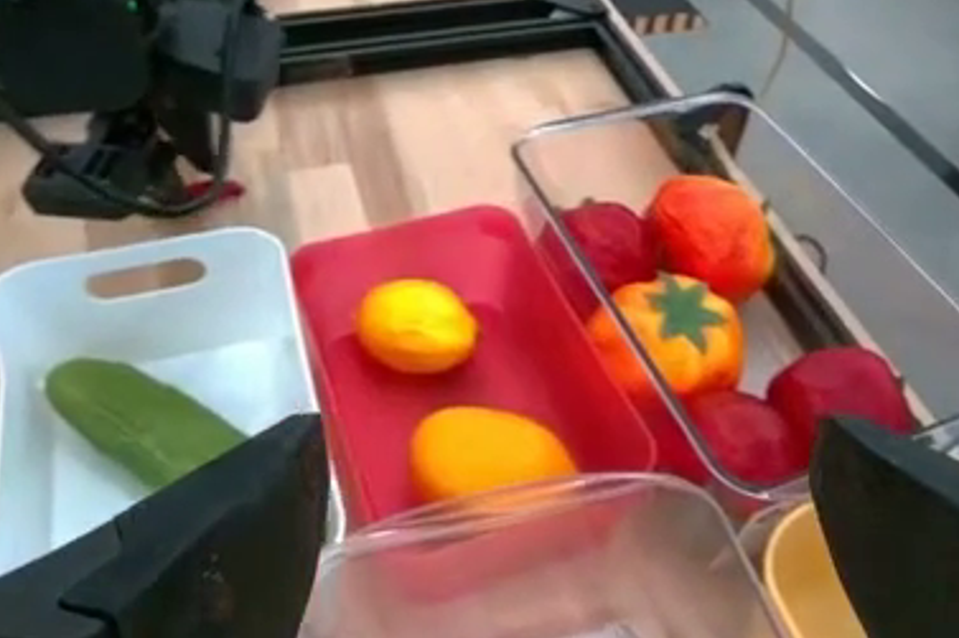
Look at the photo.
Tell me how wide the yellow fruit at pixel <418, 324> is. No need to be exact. 6 centimeters
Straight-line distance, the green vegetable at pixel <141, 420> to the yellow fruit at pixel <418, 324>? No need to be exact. 14 centimeters
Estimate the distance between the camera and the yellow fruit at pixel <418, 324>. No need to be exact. 43 centimeters
